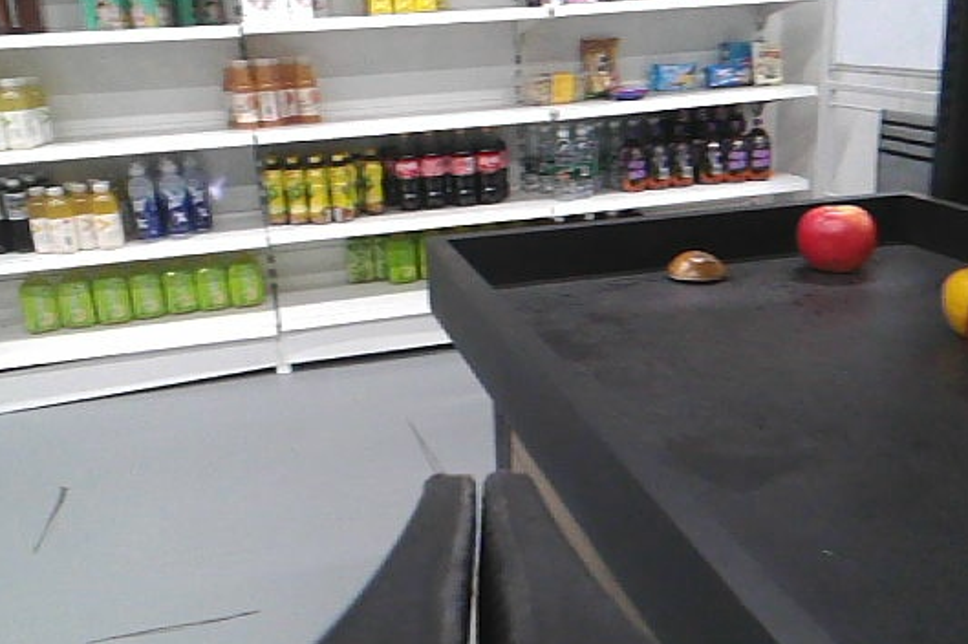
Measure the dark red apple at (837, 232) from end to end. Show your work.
Actual size ≈ 8.5 cm
Edges: (837, 205), (837, 271)
Size in pixels = 271 − 205 = 66 px
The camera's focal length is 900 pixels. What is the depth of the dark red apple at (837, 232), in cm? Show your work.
Distance from the camera = focal length × actual size ÷ size in pixels = 900 × 8.5 ÷ 66 = 115.9 cm
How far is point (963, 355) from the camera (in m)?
0.908
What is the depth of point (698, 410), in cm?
81.3
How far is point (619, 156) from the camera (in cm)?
300.2
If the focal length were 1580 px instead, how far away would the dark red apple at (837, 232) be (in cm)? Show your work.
Distance from the camera = focal length × actual size ÷ size in pixels = 1580 × 8.5 ÷ 66 = 203.5 cm
